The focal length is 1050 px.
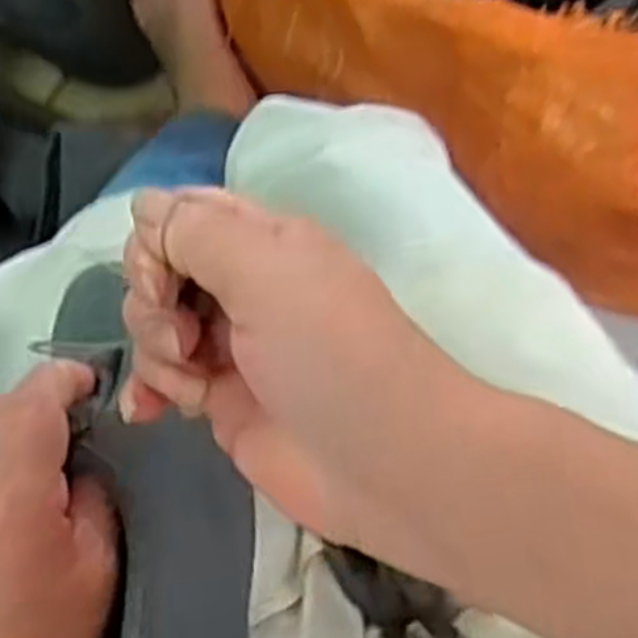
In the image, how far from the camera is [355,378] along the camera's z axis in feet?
0.89

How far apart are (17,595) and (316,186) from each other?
24.3 cm

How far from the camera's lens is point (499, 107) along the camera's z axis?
0.67m

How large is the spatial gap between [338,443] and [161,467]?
122 mm

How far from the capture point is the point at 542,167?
71.0 cm

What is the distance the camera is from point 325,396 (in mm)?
274

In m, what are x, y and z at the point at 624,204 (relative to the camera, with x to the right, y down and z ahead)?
(0.203, -0.076, 0.692)

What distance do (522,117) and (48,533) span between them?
441mm

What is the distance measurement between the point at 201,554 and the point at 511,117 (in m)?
0.40

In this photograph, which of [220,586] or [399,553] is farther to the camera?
[220,586]

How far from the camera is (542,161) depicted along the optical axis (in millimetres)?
703

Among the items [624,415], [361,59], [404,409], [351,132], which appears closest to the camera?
[404,409]

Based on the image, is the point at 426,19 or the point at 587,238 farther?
the point at 587,238

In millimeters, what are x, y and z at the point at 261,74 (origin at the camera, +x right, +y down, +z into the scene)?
(-47, -199, 838)

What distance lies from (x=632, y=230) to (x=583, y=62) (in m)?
0.15

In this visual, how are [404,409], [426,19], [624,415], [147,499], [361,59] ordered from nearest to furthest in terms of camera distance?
[404,409] → [147,499] → [624,415] → [426,19] → [361,59]

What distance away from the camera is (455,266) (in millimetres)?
497

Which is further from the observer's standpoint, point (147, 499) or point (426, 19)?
point (426, 19)

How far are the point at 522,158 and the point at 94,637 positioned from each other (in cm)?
45.9

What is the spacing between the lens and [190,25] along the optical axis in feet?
2.84

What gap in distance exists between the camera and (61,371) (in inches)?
14.64

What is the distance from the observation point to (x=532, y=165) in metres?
0.71

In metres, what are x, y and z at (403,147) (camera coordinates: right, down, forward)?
(0.045, -0.091, 0.553)
